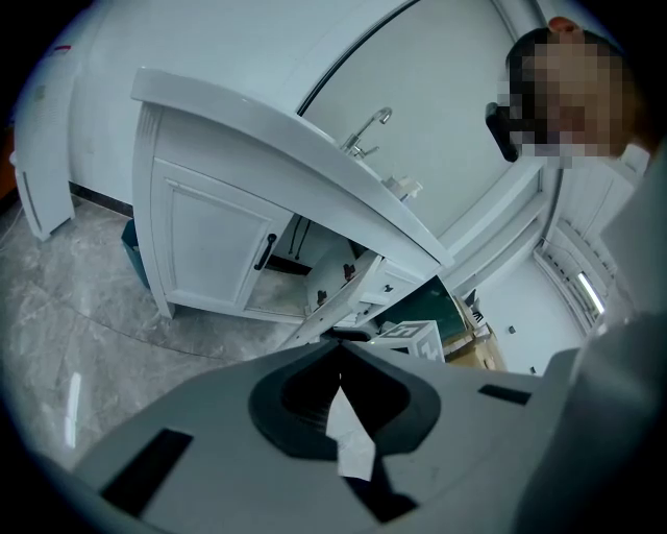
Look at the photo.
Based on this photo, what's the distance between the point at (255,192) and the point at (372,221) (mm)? 253
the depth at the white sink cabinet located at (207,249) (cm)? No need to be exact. 31
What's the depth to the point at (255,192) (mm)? 249
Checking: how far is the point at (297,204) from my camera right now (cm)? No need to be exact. 29
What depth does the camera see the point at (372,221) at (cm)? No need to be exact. 35
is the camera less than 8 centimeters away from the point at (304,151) No
